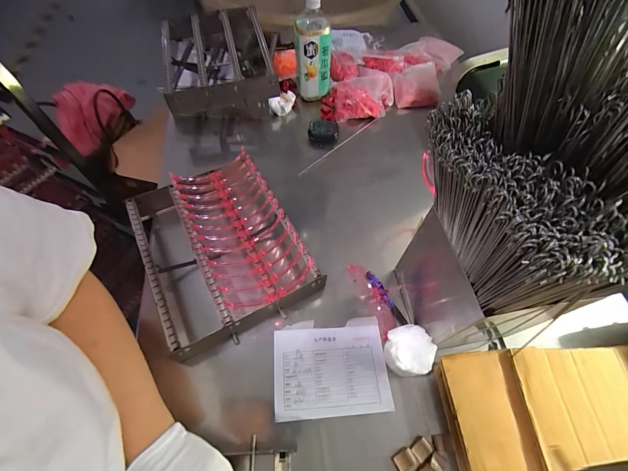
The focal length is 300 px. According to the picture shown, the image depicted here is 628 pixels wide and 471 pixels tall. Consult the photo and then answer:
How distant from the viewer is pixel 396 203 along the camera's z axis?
0.682 meters

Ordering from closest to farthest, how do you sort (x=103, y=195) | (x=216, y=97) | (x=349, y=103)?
1. (x=216, y=97)
2. (x=349, y=103)
3. (x=103, y=195)

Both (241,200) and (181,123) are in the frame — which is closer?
(241,200)

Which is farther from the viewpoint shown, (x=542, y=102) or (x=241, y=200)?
(x=241, y=200)

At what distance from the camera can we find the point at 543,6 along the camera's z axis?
0.215 m

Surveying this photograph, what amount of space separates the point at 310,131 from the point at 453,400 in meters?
0.611

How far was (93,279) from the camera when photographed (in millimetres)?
393

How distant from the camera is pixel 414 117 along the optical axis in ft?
2.461

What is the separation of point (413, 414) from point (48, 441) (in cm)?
73.9

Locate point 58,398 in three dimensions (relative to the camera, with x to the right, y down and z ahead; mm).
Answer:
(-187, 119, 217)

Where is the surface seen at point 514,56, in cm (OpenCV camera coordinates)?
(16.6, -14.8, 24.6)

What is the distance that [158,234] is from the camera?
0.662 metres

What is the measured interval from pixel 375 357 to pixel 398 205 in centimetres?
34.6

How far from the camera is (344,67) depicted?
83.1cm

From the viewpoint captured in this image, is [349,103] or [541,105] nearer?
[541,105]

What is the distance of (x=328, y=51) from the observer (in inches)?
27.91

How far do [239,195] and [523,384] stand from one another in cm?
54.0

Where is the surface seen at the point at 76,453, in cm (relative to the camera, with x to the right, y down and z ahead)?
(-17.8, 16.4, 22.3)

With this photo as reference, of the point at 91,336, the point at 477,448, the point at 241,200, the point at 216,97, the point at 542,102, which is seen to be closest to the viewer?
the point at 542,102

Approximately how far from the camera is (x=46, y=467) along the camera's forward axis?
205mm

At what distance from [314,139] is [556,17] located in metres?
0.547

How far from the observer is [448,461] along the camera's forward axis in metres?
0.417

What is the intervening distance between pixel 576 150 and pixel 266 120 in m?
0.697
